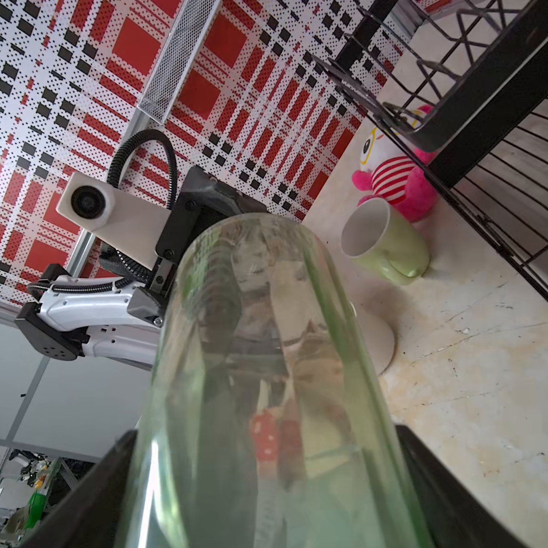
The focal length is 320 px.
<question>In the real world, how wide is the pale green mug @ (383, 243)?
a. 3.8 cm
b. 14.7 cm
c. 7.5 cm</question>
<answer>c.</answer>
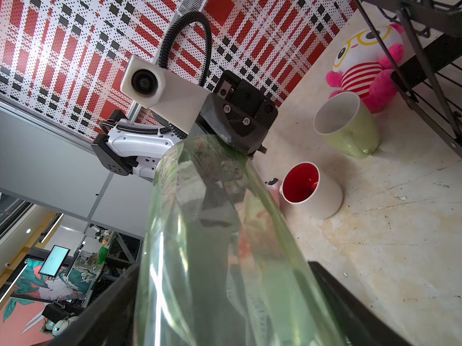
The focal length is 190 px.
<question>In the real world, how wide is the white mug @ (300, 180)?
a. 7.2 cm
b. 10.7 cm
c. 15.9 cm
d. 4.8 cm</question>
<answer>a.</answer>
